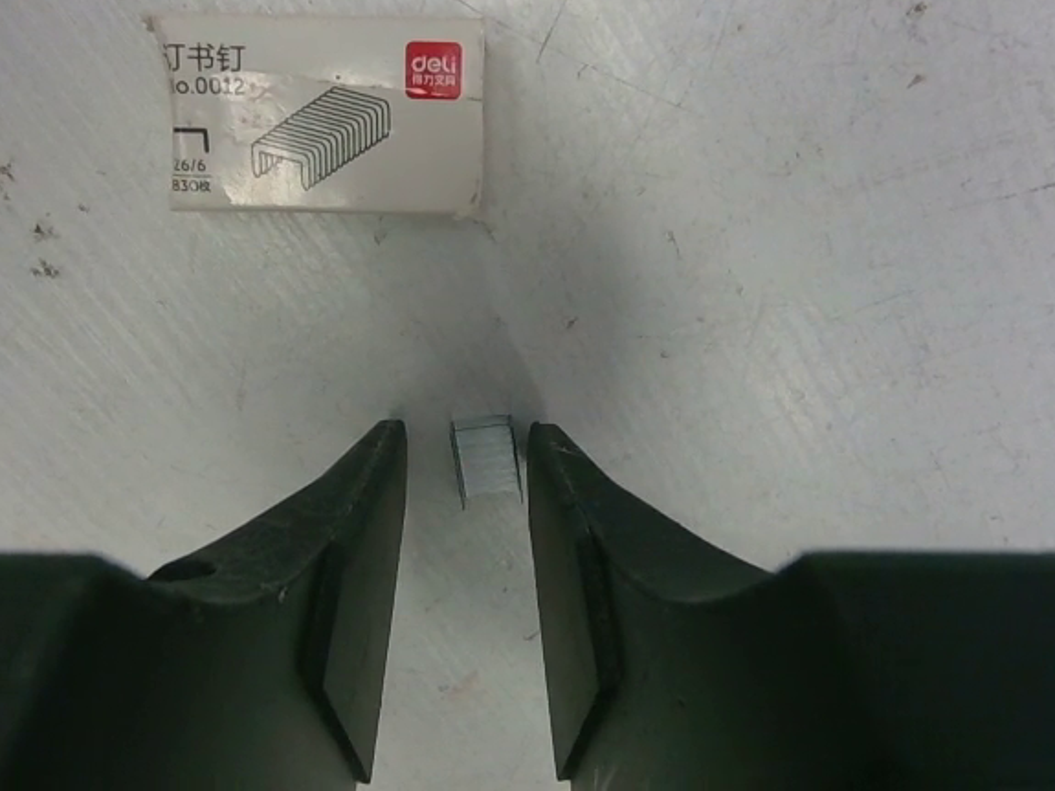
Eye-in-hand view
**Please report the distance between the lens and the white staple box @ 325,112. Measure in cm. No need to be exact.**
About 11 centimeters from the camera.

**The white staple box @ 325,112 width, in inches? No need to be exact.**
1 inch

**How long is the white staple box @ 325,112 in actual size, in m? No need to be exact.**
Looks like 0.05 meters.

